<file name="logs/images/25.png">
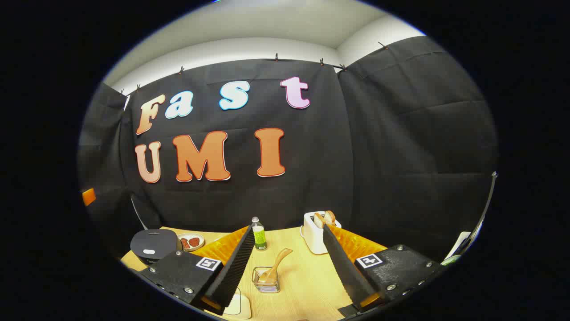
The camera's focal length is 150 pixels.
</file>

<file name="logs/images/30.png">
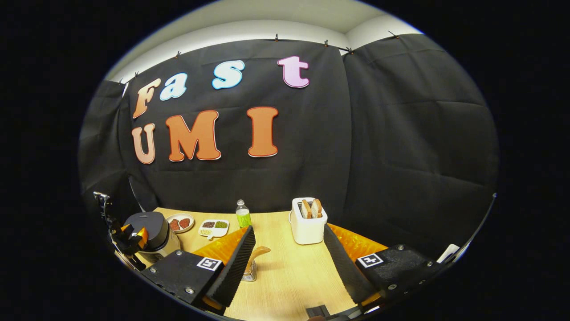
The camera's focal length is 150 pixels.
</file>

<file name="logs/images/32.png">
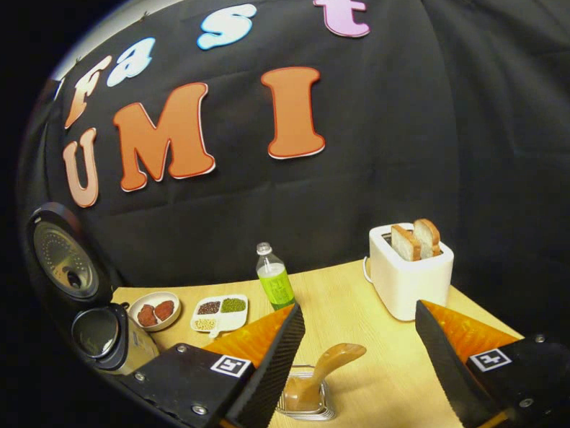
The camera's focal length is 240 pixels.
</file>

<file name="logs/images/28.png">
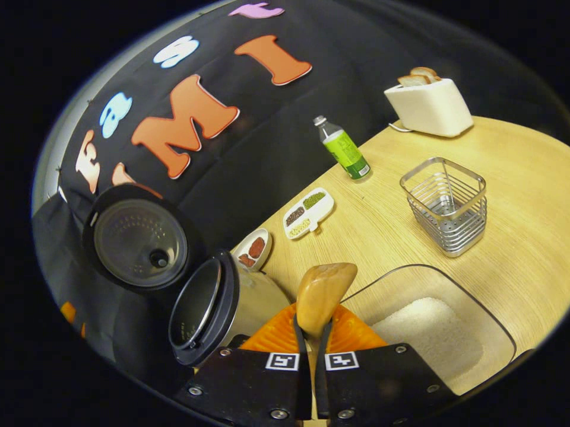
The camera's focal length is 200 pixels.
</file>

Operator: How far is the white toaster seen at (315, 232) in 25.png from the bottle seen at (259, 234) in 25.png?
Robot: Around 259 millimetres.
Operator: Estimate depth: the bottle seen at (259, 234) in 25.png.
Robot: It's 569 millimetres away.
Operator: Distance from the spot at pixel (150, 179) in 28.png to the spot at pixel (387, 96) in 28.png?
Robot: Close to 903 millimetres.
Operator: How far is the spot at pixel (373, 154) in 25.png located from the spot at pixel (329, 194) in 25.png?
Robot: About 409 millimetres apart.
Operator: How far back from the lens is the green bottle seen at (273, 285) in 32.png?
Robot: Roughly 485 millimetres.
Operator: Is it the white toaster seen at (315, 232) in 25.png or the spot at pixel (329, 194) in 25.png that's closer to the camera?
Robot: That would be the white toaster seen at (315, 232) in 25.png.
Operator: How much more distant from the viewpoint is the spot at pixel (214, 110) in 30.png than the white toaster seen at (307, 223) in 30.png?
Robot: Depth difference is 196 millimetres.
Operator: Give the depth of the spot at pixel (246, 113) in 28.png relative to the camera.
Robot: 553 millimetres from the camera.
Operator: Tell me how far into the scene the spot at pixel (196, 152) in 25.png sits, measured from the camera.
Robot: Close to 719 millimetres.
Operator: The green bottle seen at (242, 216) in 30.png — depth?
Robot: 583 millimetres or so.
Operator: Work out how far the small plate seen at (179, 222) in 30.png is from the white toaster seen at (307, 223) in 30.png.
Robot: Around 729 millimetres.
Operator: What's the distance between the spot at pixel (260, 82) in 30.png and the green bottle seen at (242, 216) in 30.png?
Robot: Straight line: 795 millimetres.
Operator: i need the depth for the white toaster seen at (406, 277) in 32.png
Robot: 340 millimetres or so.
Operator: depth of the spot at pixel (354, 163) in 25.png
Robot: Depth: 887 millimetres.
